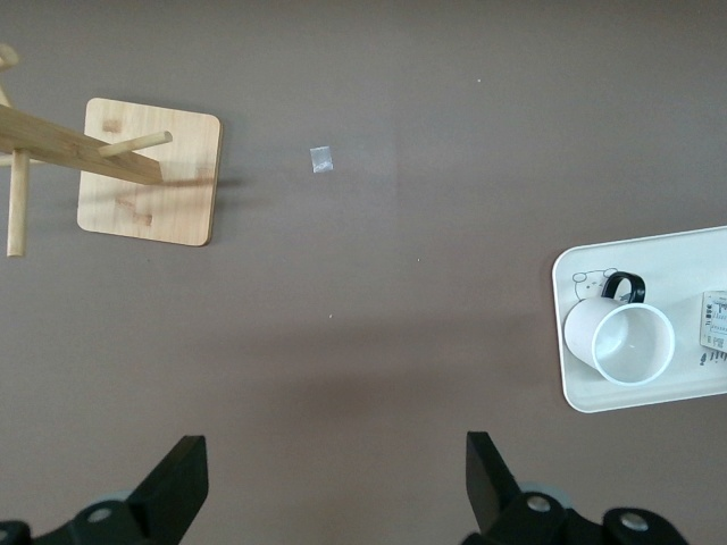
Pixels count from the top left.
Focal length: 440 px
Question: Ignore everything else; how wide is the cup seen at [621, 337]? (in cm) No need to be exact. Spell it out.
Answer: ten centimetres

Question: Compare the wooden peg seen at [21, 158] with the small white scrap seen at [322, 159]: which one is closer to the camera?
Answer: the wooden peg

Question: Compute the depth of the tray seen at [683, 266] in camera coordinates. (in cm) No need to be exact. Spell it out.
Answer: fifty-seven centimetres

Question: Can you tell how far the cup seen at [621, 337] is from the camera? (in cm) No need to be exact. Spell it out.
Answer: fifty-eight centimetres

